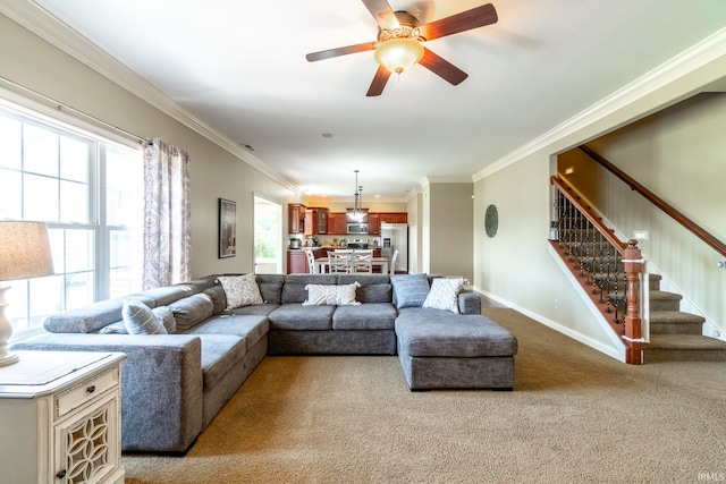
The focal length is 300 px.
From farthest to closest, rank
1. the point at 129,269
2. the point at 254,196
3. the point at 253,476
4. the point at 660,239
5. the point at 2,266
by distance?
the point at 254,196 > the point at 660,239 > the point at 129,269 > the point at 253,476 > the point at 2,266

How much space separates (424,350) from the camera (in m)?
2.49

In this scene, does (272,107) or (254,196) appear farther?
(254,196)

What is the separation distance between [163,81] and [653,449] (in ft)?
15.0

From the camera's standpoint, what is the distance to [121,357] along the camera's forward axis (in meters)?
1.54

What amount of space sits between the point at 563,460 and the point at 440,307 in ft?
5.75

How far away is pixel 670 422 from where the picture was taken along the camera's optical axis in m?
2.06

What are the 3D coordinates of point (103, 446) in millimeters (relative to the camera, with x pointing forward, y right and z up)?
(1437, -1221, -962)

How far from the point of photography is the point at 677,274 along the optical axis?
3.65m

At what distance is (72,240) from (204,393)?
1608 millimetres

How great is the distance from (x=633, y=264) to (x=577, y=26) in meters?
2.29

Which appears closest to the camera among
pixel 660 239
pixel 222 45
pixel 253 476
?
pixel 253 476

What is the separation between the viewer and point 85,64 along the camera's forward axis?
2307 millimetres

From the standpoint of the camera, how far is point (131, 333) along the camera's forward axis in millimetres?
1991

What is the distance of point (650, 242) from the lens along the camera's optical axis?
4.00 m

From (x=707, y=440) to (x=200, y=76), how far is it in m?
4.55

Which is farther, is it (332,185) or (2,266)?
(332,185)

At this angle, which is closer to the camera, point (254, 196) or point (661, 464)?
point (661, 464)

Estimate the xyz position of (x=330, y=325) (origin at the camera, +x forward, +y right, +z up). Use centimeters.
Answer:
(321, -34, -88)

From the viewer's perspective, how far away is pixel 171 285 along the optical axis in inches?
124

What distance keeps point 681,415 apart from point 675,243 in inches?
98.3

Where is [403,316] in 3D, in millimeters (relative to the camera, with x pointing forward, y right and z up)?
(3145, 415, -772)

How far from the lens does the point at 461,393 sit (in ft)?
8.09
